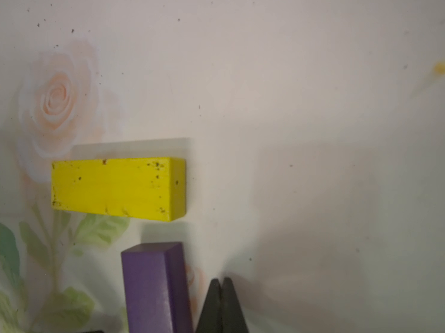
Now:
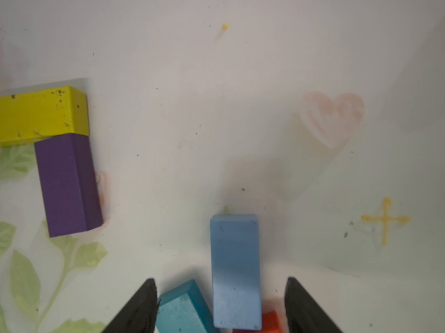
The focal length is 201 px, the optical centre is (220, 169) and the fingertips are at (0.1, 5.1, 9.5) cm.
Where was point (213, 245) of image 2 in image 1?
out of view
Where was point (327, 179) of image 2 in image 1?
out of view
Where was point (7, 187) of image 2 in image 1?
[90, 254]
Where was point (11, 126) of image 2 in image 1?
[100, 198]
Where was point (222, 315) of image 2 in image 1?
out of view
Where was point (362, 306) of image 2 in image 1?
out of view
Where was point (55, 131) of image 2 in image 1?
[147, 215]
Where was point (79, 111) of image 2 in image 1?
[178, 188]
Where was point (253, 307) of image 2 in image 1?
out of view
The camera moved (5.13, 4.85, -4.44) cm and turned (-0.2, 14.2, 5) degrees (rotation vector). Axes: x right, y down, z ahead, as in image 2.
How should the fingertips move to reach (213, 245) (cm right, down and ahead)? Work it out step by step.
In image 1: out of view, so can't triangulate
Depth ≈ 12.1 cm
Right of the camera ≈ -0.4 cm
Down from the camera ≈ 4.3 cm
Offset = (right, down, depth) - fingertips = (-0.4, 4.3, 12.1) - (0.1, 5.1, 9.5) = (-0.5, -0.8, 2.6) cm
Would the fingertips close on that exact spot? no
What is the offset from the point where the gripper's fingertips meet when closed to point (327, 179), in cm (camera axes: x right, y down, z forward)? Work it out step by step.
In image 1: out of view, so can't triangulate
Depth ≈ 12.5 cm
Right of the camera = (x - centre x) * depth / focal length = (327 - 220) * 12.5 / 201 = 6.7 cm
Down from the camera = (y - centre y) * depth / focal length = (179 - 169) * 12.5 / 201 = 0.6 cm
Offset = (right, down, depth) - fingertips = (6.7, 0.6, 12.5) - (0.1, 5.1, 9.5) = (6.6, -4.5, 3.0) cm
Would the fingertips close on that exact spot? no
